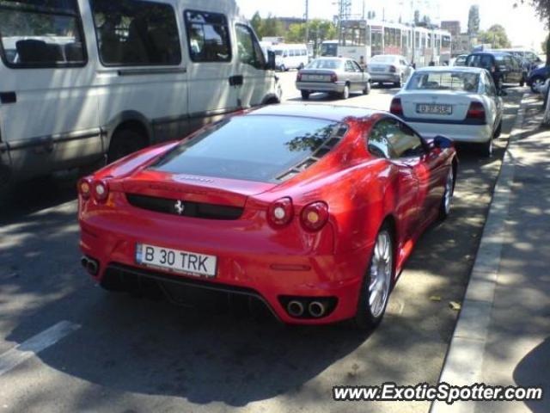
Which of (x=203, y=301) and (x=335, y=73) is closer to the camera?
(x=203, y=301)

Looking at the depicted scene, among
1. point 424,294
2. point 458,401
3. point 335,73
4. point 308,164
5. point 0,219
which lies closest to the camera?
point 458,401

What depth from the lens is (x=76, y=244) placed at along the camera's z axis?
5.74 m

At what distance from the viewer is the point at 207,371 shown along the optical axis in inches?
138

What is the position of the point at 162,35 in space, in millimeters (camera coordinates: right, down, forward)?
(-1505, -2289, 8453)

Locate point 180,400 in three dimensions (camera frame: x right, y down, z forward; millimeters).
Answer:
(-479, 986, 3205)

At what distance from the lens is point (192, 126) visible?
29.7 feet

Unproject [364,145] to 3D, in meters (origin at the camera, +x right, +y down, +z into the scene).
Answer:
(0.62, -0.42, 4.38)

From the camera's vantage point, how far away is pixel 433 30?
154 ft

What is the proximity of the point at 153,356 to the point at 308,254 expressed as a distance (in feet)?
3.65

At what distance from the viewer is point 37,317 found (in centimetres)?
418

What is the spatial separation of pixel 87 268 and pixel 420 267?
9.00 ft

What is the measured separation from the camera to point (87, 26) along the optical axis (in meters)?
7.14

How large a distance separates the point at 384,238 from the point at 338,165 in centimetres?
58

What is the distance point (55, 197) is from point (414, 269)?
14.9 ft

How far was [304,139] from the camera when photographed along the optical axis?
4.31 m

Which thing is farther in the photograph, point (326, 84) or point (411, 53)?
point (411, 53)

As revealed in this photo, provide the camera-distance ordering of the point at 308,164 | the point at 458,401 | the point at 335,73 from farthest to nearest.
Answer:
the point at 335,73 → the point at 308,164 → the point at 458,401

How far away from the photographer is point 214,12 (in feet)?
31.5

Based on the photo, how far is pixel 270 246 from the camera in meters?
3.40

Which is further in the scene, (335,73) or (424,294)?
(335,73)

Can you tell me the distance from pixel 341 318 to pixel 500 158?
312 inches

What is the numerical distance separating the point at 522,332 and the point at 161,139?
574cm
